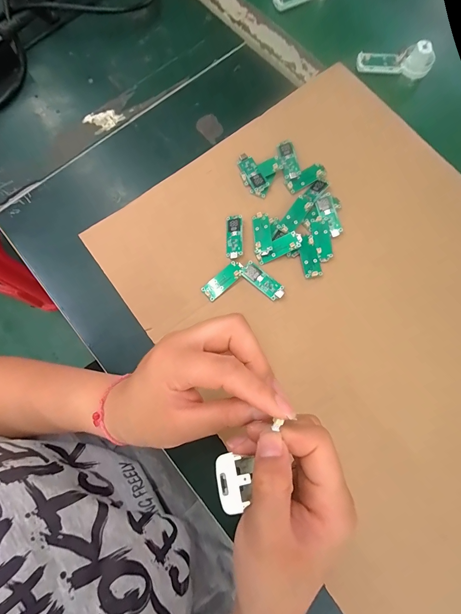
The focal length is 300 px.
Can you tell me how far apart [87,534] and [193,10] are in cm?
61.4

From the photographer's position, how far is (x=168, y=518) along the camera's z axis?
0.917 ft

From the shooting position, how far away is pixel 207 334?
0.18 m

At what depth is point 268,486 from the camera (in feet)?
0.47

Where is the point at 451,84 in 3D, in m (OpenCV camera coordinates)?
(0.560, -0.564, 0.757)

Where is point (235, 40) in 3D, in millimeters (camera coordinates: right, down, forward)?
(7, -366, 409)

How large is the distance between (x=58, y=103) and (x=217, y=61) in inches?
8.47

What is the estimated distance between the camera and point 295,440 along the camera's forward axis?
0.16 m

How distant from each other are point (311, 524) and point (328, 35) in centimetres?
106.2

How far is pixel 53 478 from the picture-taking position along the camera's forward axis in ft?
0.72

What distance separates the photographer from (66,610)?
17.1cm

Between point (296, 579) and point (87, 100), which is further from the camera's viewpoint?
point (87, 100)

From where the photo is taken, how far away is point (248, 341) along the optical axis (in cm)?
17.2

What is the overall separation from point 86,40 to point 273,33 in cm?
25.6

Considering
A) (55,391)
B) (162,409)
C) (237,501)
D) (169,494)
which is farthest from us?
(169,494)

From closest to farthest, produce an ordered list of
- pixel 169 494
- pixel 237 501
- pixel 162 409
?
pixel 237 501, pixel 162 409, pixel 169 494

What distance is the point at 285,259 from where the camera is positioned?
330 millimetres

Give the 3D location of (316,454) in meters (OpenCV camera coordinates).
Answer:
(0.046, 0.079, 0.160)

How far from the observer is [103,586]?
19.3 centimetres

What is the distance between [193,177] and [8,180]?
223 mm

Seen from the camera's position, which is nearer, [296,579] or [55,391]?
[296,579]

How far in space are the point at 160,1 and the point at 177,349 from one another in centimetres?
52.2

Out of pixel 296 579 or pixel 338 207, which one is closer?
pixel 296 579
